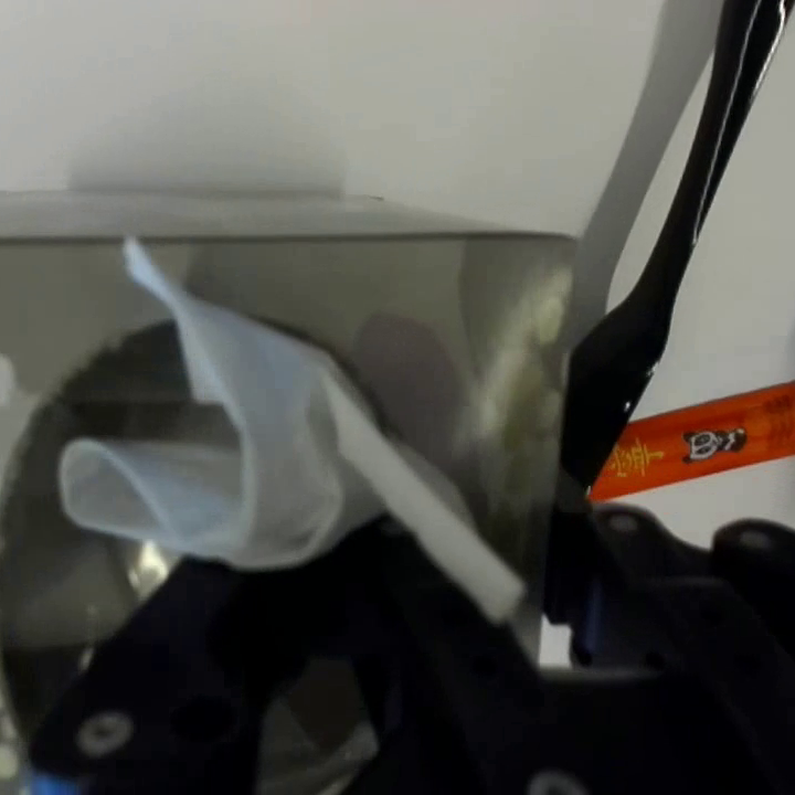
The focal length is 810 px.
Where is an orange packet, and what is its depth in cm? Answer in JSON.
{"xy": [703, 442], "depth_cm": 29.8}
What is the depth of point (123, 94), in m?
0.24
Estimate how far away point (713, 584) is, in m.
0.10
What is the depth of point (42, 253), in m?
0.12
